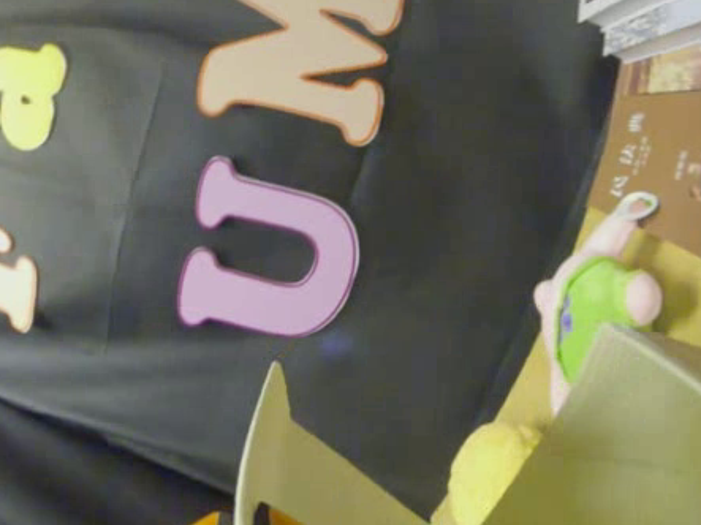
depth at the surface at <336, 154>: 865 millimeters.
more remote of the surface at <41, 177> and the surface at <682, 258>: The surface at <41, 177>.
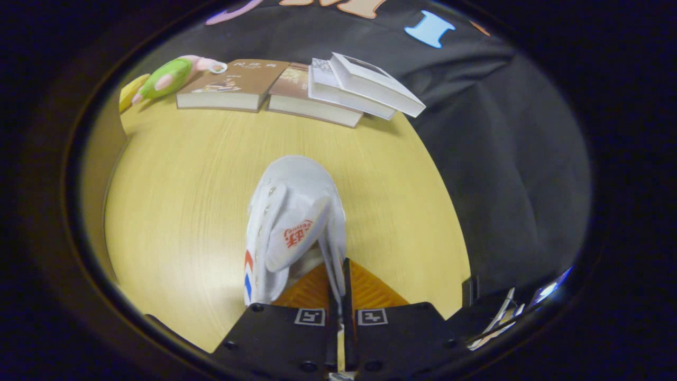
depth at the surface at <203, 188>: 153 millimeters.
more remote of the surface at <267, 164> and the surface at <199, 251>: The surface at <267, 164>.
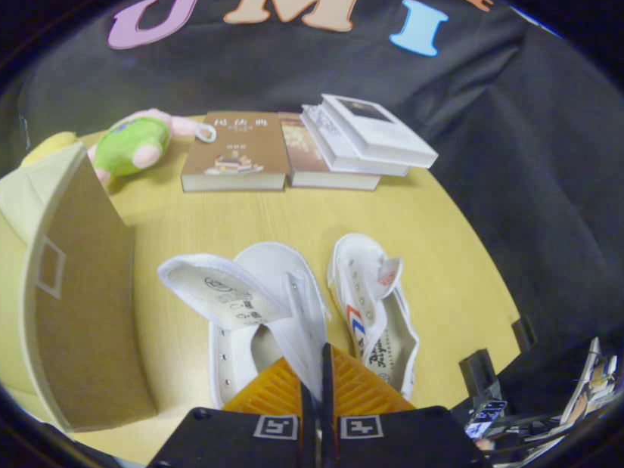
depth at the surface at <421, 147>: 426 millimeters.
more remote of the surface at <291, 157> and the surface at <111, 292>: The surface at <291, 157>.
